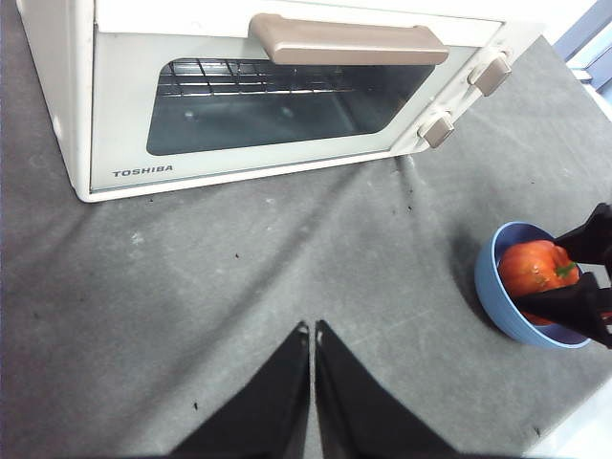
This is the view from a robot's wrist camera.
Q: Locate the bowl and estimate the distance from the camera (mm). It may not be in the frame, in which case answer 'null'.
A: [492, 297], 421 millimeters
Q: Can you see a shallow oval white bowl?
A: no
